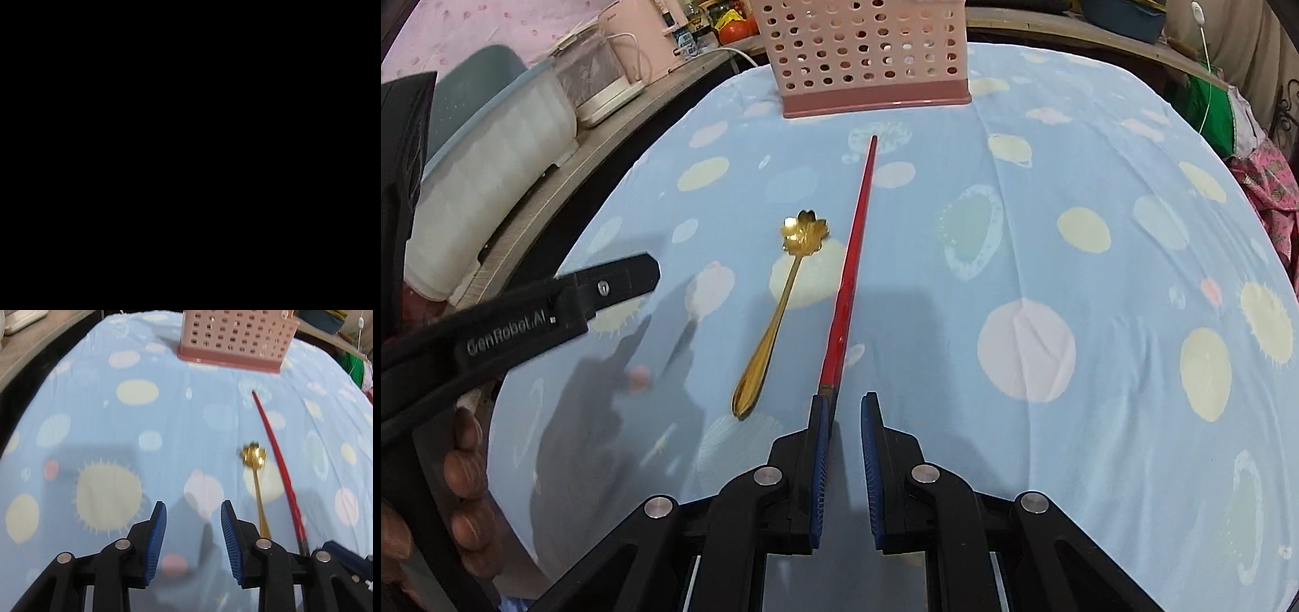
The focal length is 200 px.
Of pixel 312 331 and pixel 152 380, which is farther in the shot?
pixel 312 331

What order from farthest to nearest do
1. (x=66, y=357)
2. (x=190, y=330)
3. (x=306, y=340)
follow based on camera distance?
(x=306, y=340) → (x=66, y=357) → (x=190, y=330)

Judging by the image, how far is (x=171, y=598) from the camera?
0.404 feet

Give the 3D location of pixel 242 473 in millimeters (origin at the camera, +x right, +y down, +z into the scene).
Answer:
(53, 12, 188)

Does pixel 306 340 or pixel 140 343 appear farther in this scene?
pixel 306 340

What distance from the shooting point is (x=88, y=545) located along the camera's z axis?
0.448 feet

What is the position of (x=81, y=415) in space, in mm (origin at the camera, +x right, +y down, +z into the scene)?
(-122, -51, 206)

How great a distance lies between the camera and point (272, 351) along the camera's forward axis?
0.275 meters

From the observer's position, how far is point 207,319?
231 millimetres

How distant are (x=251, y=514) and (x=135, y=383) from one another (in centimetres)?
20.7

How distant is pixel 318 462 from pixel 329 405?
151mm

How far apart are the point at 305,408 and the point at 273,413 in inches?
2.78

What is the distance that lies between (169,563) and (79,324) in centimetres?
53.5

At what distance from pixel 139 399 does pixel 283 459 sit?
179mm

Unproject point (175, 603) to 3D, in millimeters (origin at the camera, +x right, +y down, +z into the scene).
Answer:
(-9, 106, 121)

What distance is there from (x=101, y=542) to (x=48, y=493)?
70 millimetres

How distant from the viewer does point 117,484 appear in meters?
0.168

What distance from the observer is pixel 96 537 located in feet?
0.464

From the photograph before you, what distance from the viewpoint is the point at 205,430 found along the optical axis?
0.213 metres

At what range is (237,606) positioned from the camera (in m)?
0.122

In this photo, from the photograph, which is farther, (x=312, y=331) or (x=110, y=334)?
(x=312, y=331)

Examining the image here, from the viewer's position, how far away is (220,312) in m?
0.220

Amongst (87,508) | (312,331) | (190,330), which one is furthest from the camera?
(312,331)
